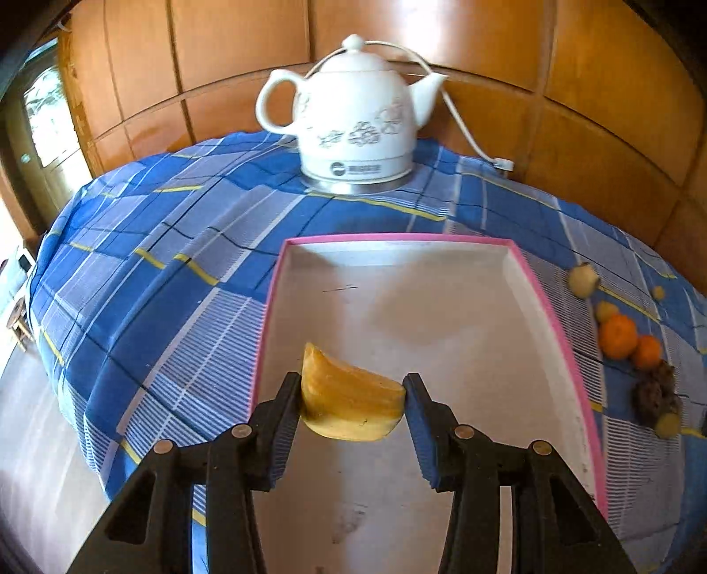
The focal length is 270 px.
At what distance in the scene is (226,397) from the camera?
153 mm

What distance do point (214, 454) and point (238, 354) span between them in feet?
0.396

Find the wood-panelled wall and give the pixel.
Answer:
(597, 88)

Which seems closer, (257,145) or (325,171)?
(325,171)

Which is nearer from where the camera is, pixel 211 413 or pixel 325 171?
pixel 211 413

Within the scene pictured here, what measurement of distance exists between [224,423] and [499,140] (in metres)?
0.519

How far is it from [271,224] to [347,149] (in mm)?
115

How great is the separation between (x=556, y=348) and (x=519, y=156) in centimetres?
38.3

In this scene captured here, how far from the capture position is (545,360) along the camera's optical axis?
15.3 cm

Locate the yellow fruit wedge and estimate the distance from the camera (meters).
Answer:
(351, 404), 0.097 meters

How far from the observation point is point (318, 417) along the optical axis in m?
0.100

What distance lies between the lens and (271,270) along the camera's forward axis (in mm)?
224

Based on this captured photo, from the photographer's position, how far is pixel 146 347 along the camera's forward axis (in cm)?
16.4

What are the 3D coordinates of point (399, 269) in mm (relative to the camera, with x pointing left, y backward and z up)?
(-38, -214, 31)

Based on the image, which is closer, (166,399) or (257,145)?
(166,399)

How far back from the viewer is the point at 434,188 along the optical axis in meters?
0.313

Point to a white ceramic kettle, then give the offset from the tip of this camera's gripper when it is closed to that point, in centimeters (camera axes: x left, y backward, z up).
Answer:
[354, 119], offset (-0.3, -10.2, 22.9)

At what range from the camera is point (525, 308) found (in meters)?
0.180

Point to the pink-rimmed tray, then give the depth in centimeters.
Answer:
[508,324], 17.9 centimeters

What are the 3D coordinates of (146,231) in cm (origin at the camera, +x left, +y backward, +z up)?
(28.7, -28.9, 10.7)

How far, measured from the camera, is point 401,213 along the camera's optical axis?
0.268 metres
